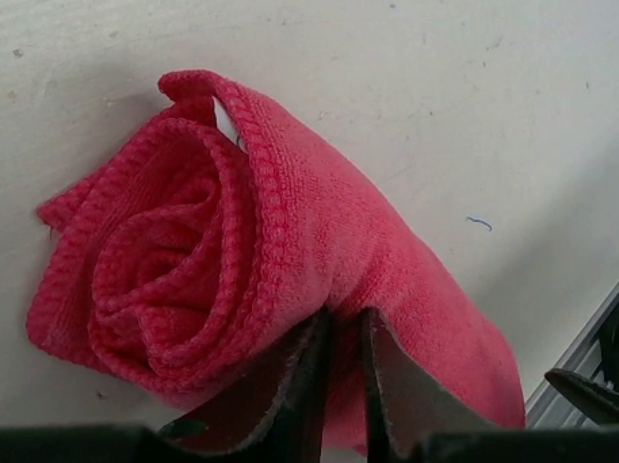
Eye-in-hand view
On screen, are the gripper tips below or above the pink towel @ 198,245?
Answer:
below
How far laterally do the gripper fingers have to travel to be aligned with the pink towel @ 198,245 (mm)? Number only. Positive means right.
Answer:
-32
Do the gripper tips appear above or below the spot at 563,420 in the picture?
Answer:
above
